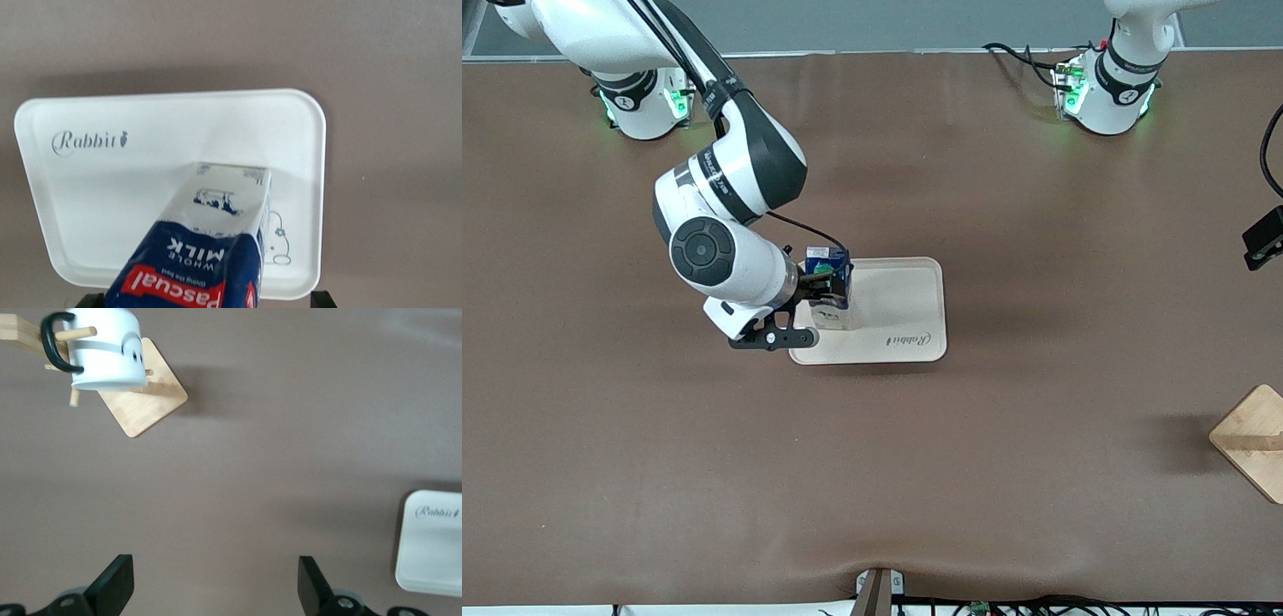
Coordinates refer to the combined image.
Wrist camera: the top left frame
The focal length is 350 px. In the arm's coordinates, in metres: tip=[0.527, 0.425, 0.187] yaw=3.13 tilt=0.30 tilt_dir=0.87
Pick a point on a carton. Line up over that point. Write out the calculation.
Carton: at (197, 277)
Going straight down, the gripper lands at: (240, 206)
Error right in the image ≈ -0.013 m
Error up in the image ≈ -0.009 m
Image right, in the arm's axes = (cos(yaw), sin(yaw)) = (cos(3.13), sin(3.13)) = (-1.000, 0.012)
Image up, in the arm's axes = (-sin(yaw), cos(yaw)) = (-0.012, -1.000)
Move = error right × image right + error up × image up = -0.013 × (-1.000, 0.012) + (-0.009) × (-0.012, -1.000) = (0.013, 0.009) m
Goal = tip + move = (0.527, 0.425) + (0.013, 0.009) = (0.540, 0.434) m
Length of the move = √(0.013² + 0.009²) = 0.016 m
Lined up before moving (within 0.02 m)? 0.016 < 0.02, so yes
